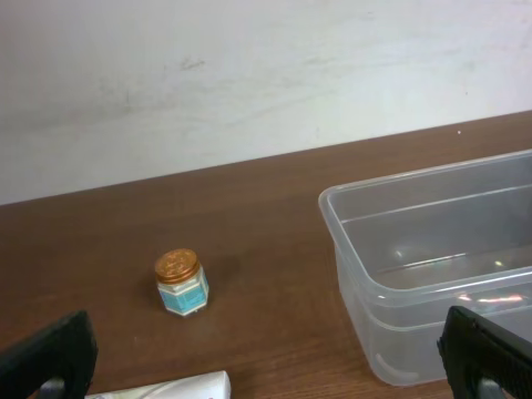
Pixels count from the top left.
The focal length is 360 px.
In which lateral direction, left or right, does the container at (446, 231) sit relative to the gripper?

right

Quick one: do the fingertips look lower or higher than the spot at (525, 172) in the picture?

lower

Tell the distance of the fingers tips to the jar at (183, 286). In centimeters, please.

23.7 centimeters

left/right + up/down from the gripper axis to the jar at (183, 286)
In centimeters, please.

7.7 centimeters left; 13.4 centimeters down

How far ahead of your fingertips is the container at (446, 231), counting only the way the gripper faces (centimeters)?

21.7 centimeters

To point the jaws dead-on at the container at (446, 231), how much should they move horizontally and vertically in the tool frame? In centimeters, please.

16.2 centimeters right; 10.0 centimeters down

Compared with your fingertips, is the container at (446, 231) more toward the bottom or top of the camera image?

top

